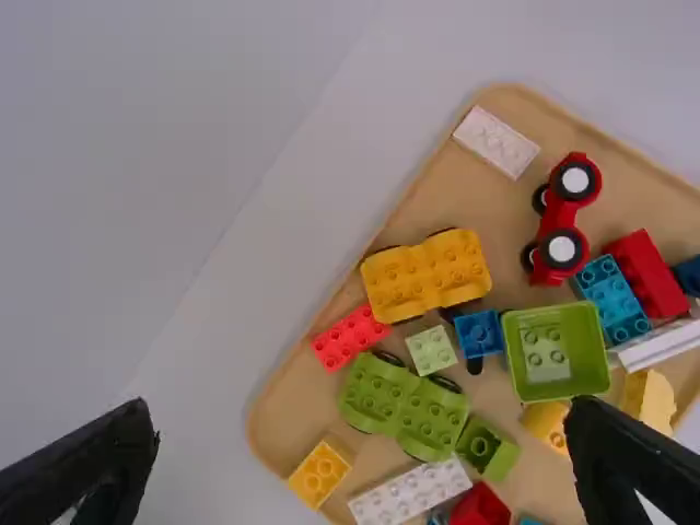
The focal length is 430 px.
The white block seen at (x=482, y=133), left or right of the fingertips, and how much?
Right 4.1in.
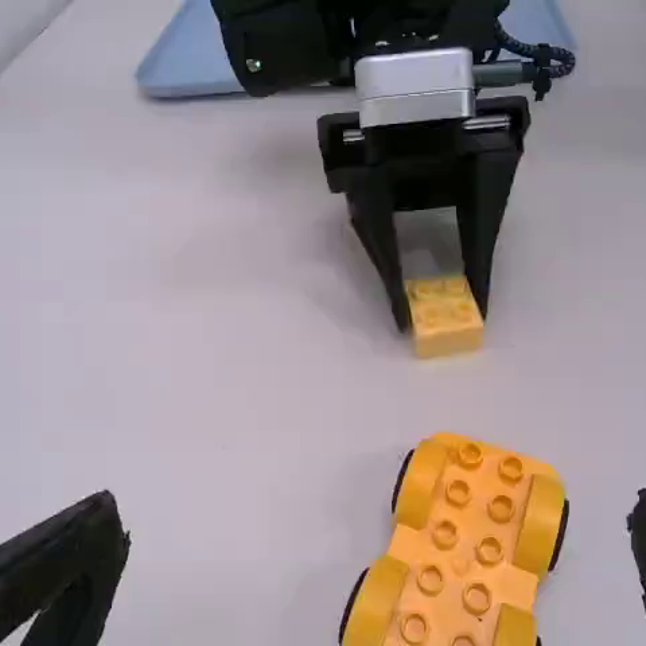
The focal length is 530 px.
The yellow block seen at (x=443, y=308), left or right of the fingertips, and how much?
Right 1.3in.
